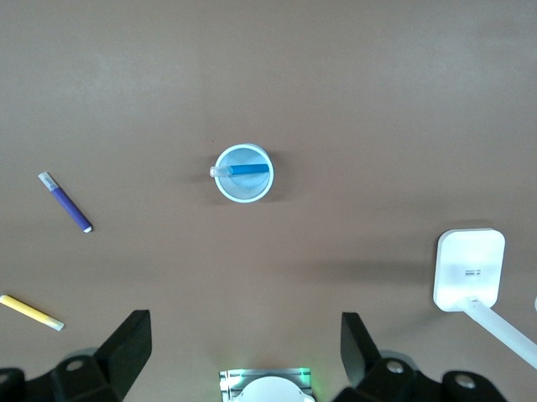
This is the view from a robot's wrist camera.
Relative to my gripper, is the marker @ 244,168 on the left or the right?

left

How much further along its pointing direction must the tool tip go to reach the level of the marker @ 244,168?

38.1 cm

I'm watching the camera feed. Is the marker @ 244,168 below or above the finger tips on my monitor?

above

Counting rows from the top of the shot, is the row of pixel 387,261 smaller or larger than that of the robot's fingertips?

smaller

